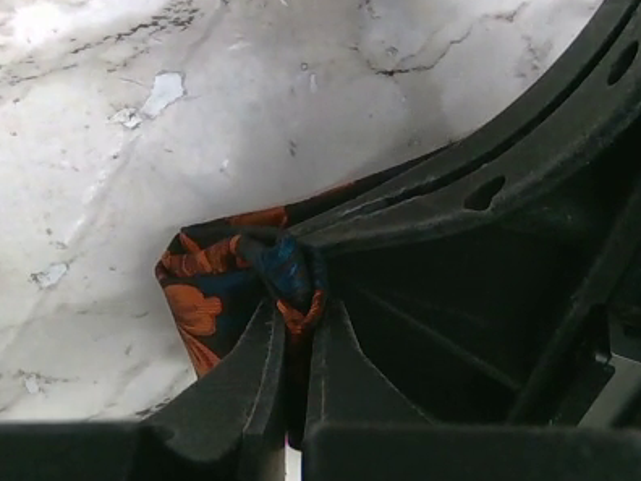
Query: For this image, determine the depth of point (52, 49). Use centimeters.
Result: roughly 14.7 centimeters
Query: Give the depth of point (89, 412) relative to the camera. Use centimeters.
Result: roughly 17.7 centimeters
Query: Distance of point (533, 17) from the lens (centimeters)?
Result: roughly 19.4 centimeters
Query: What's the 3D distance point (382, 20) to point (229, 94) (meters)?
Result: roughly 0.049 meters
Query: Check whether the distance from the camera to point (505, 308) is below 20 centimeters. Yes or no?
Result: yes
